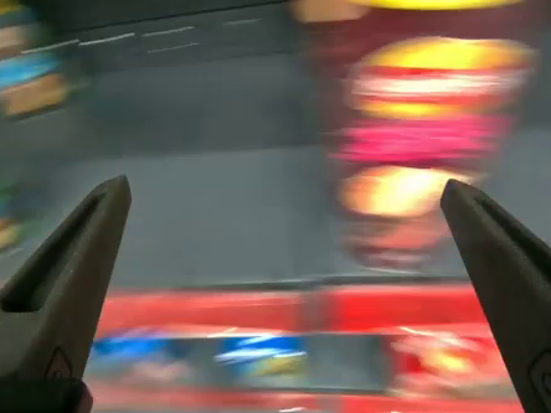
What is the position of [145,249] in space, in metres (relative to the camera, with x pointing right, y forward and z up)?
(-0.113, 0.349, -0.038)

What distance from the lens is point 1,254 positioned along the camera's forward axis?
364 mm

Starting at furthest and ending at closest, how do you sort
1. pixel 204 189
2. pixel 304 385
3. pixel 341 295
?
1. pixel 304 385
2. pixel 204 189
3. pixel 341 295

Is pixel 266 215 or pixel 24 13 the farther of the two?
pixel 24 13

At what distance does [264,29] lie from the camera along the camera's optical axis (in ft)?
1.50

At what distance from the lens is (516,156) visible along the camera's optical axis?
352 mm

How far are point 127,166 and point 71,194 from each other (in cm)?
6.1

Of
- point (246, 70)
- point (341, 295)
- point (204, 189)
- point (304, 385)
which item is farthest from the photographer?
point (304, 385)

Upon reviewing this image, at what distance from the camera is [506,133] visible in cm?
36.6

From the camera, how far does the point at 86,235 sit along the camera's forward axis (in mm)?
95

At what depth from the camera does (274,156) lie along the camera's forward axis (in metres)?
0.39

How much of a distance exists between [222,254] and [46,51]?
1.122 feet

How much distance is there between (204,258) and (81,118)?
0.823 ft

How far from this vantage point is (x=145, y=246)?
351 mm

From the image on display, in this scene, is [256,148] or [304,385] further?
[304,385]

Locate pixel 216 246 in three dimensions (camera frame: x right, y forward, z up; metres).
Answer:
(-0.051, 0.343, -0.034)

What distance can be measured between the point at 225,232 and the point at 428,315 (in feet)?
0.59

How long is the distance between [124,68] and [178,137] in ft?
0.49

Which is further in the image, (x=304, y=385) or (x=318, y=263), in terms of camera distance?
(x=304, y=385)

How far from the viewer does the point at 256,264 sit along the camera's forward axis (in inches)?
12.96

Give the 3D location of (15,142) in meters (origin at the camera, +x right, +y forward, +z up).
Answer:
(-0.295, 0.444, 0.073)

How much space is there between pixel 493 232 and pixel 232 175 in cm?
30.1

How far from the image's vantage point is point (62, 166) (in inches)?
16.51
